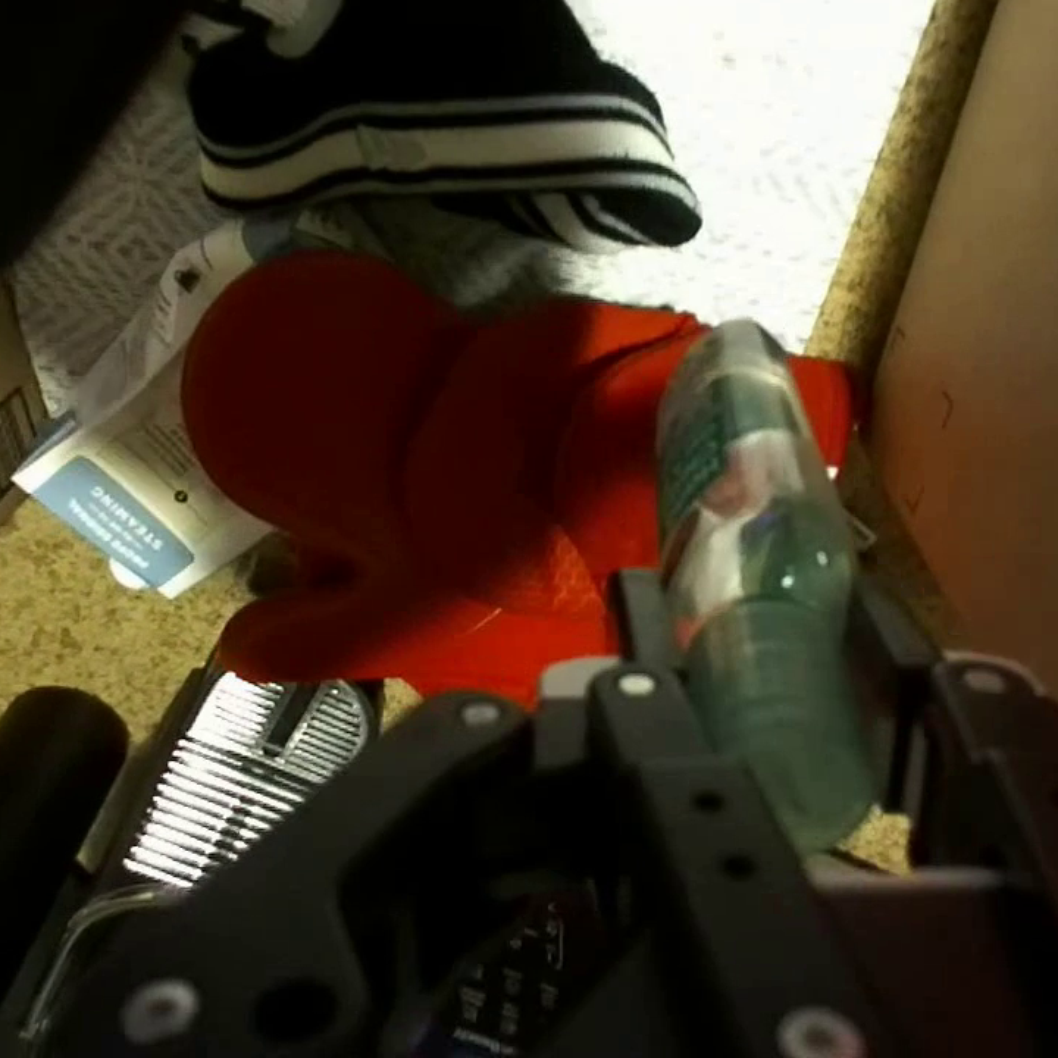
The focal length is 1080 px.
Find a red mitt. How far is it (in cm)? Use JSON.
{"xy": [488, 487], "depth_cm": 43.7}
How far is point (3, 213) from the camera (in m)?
0.481
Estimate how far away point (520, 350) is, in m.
0.432
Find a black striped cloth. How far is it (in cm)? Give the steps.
Location: (432, 147)
Edges: (194, 125), (664, 125)
Size in pixels = 664 - 194 = 470 px
Actual size ≈ 17.8 cm
Depth = focal length * actual size / size in pixels = 1080 * 17.8 / 470 = 40.9 cm
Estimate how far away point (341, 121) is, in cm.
41.0
